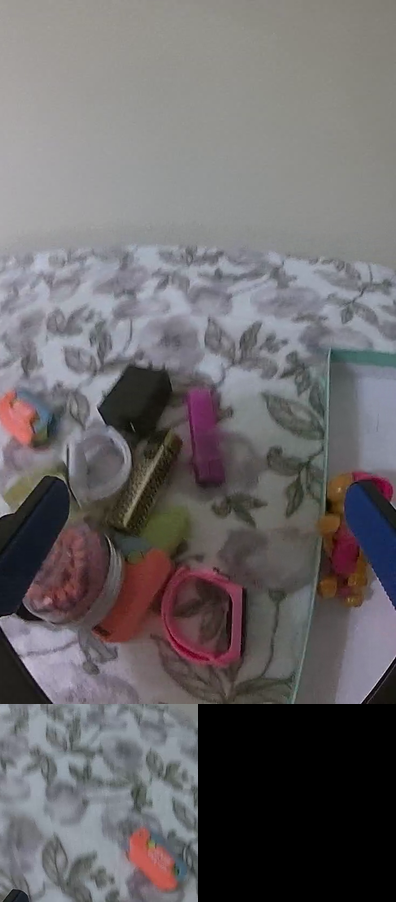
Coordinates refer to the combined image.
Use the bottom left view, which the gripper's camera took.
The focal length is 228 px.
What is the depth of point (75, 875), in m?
0.218
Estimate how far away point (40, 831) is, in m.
0.229
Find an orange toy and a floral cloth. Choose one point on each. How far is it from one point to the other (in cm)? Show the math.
Orange toy: at (153, 860), depth ≈ 22.3 cm
Floral cloth: at (11, 796), depth ≈ 24.0 cm
Offset across the image ≈ 17.3 cm
Depth offset = 24.0 - 22.3 = 1.7 cm
Straight-line distance = √(offset across the image² + depth offset²) = √(17.3² + 1.7²) = 17.4 cm
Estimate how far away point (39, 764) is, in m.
0.268
